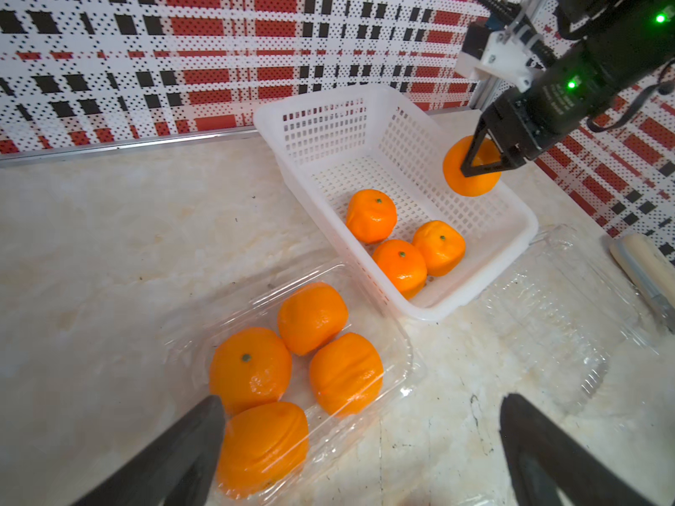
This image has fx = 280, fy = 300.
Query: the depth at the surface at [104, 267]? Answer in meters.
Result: Approximately 0.351 meters.
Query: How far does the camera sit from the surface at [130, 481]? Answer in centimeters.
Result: About 6.6 centimeters from the camera.
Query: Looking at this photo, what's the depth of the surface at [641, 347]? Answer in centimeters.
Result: Depth: 40.9 centimeters.
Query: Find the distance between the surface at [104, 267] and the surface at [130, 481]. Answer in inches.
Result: That's roughly 14.3 inches.
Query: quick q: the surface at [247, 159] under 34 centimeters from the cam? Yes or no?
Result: no
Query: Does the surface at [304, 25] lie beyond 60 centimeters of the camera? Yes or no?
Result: no
